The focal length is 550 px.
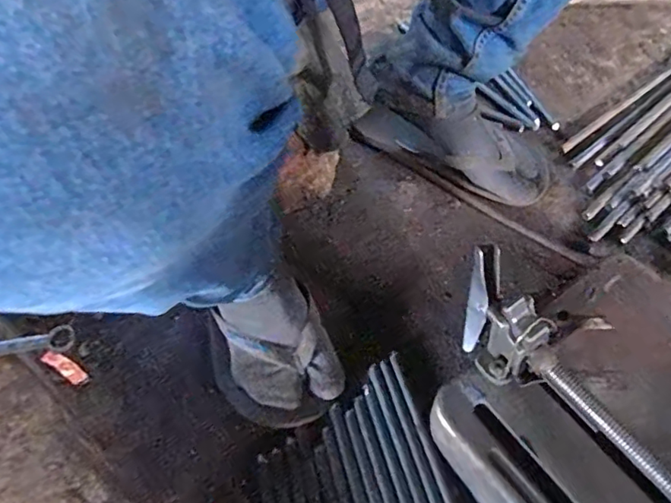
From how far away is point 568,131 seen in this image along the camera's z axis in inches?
27.63

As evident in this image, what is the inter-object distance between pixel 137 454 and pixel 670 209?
62.3cm

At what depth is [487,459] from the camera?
43.0 centimetres

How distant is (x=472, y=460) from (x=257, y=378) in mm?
216

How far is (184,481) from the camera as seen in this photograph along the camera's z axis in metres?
0.532

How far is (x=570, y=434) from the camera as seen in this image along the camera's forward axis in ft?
1.408

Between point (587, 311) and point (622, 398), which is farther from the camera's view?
point (587, 311)

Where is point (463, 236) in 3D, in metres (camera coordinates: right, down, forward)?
(0.161, -0.018, 0.654)

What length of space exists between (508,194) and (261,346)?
0.330 m

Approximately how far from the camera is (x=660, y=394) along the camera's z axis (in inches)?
17.11

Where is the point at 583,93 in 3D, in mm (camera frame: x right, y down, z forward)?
(362, -230, 741)

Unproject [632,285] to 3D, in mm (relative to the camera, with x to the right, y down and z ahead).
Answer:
(287, 33, 488)

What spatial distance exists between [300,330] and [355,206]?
21.3 centimetres

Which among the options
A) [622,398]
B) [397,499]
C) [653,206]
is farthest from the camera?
[653,206]

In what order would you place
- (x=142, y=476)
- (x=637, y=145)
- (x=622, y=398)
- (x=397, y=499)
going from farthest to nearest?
(x=637, y=145) > (x=142, y=476) > (x=397, y=499) > (x=622, y=398)

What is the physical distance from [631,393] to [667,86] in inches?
20.26

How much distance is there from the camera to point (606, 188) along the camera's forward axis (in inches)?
24.79

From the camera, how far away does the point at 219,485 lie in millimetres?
518

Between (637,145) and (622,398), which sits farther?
(637,145)

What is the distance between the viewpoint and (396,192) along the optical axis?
0.683 metres

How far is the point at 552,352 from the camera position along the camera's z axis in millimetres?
432

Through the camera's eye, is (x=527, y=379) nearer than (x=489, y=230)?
Yes

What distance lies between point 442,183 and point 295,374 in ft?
0.970
